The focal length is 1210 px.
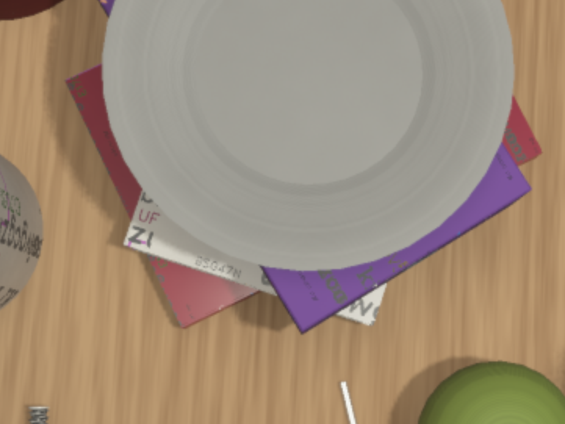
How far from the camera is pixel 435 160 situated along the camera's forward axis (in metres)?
0.489

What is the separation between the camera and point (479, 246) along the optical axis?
1.916 feet

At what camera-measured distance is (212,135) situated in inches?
19.63

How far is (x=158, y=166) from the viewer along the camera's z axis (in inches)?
19.21
